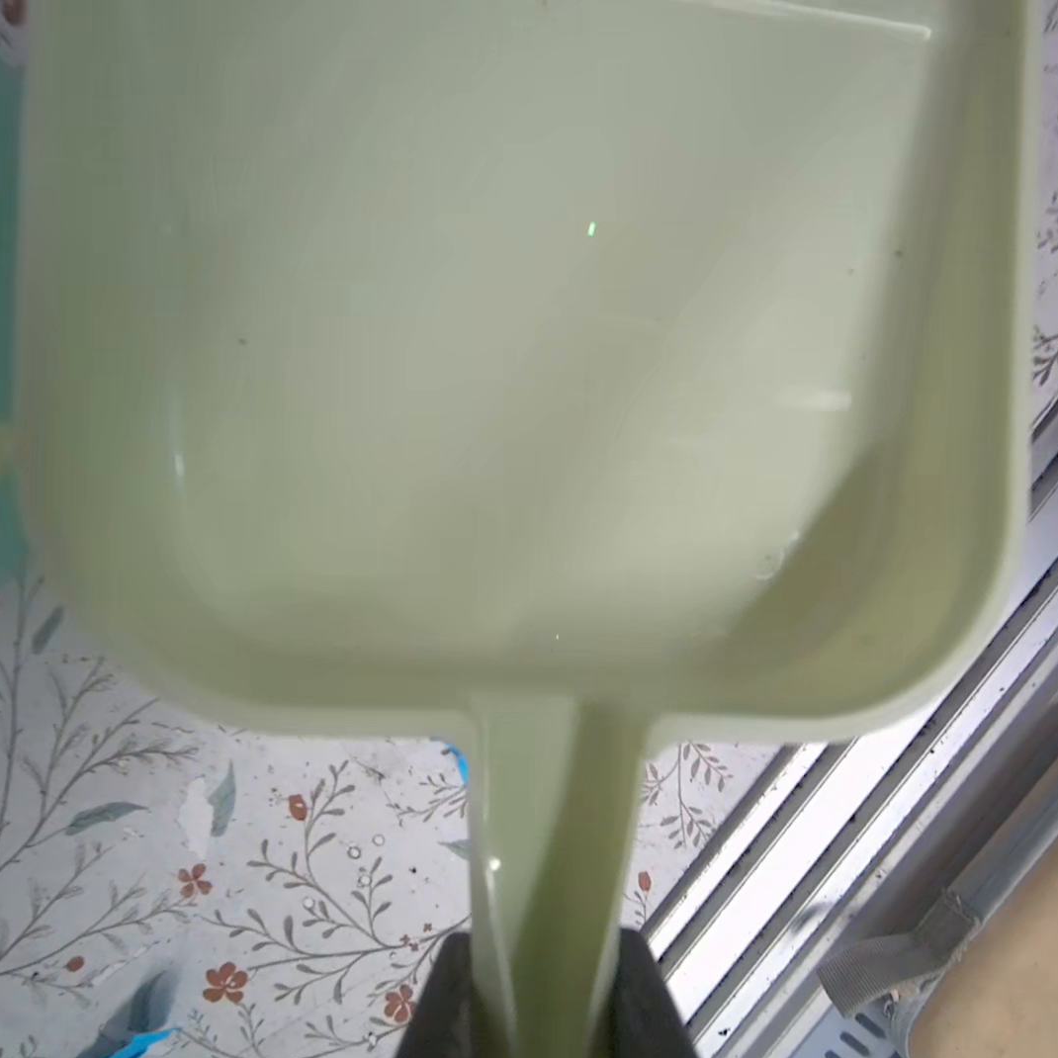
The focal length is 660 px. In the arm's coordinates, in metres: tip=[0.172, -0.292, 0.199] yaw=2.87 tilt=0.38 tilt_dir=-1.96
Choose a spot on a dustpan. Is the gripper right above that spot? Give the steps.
Dustpan: at (522, 359)
Where the gripper would land: (536, 975)
Gap right in the image ≈ -0.001 m
Gap up in the image ≈ 0.083 m
Image right, in the arm's axes = (cos(yaw), sin(yaw)) = (cos(2.87), sin(2.87)) = (-0.963, 0.268)
Image up, in the arm's axes = (-sin(yaw), cos(yaw)) = (-0.268, -0.963)
Move = gap right * image right + gap up * image up = -0.001 * (-0.963, 0.268) + 0.083 * (-0.268, -0.963) = (-0.021, -0.080) m
Target = tip + move = (0.172, -0.292) + (-0.021, -0.080) = (0.151, -0.372) m
Length of the move = sqrt((-0.021)^2 + (-0.080)^2) = 0.083 m
Lined up (within 0.02 m)? 0.083 >= 0.02, so no
